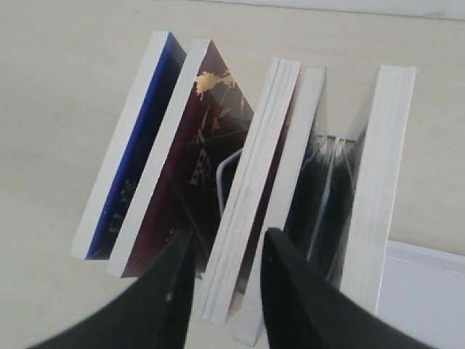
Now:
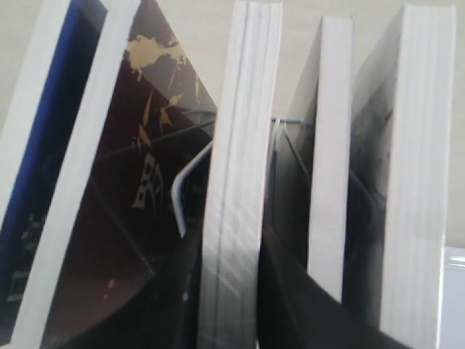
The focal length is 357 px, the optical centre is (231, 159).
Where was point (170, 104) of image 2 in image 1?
[220, 115]
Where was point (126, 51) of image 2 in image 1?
[195, 82]
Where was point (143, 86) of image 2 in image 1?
[203, 104]
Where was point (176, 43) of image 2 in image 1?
[228, 73]
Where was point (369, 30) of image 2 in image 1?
[400, 60]
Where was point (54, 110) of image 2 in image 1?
[147, 116]
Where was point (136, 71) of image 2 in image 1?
[200, 94]
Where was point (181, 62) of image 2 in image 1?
[231, 86]
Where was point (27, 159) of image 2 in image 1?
[130, 145]
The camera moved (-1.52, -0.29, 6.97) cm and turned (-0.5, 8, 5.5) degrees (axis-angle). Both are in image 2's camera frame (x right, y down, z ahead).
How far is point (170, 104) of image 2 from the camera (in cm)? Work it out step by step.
In image 1: (220, 115)
Lens distortion: small
Without the rotation = (220, 115) rotated by (0.5, -8, -5.5) degrees = (165, 115)
Parallax in y = 115 - 104 = 11 px
Pixels from centre = 115 - 159 = -44 px
Depth = (focal length * move down - pixels from centre * move ahead) / parallax = (357 * (-0.29) - (-44) * 6.97) / 11 = (-103.53 - (-306.68)) / 11 = 203.15 / 11 = 18.5 cm
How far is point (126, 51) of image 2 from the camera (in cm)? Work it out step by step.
In image 1: (195, 82)
Lens distortion: small
Without the rotation = (195, 82) rotated by (0.5, -8, -5.5) degrees = (136, 83)
Parallax in y = 83 - 51 = 32 px
Pixels from centre = 83 - 159 = -76 px
Depth = (focal length * move down - pixels from centre * move ahead) / parallax = (357 * (-0.29) - (-76) * 6.97) / 32 = (-103.53 - (-529.72)) / 32 = 426.19 / 32 = 13.3 cm
